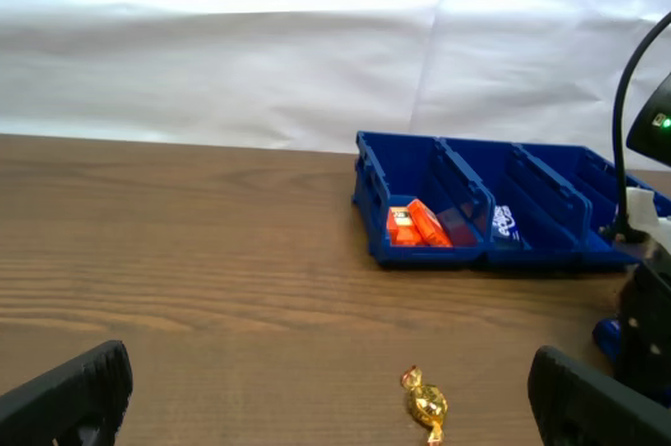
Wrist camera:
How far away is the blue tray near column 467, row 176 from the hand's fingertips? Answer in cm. 34.4 cm
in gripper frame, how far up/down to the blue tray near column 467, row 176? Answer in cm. 6.9 cm down
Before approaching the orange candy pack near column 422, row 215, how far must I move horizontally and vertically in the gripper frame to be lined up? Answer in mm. 85 mm right, 118 mm down
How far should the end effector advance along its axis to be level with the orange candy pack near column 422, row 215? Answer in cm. 32.3 cm
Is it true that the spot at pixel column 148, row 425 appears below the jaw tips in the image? yes
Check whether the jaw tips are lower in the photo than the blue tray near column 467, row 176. yes
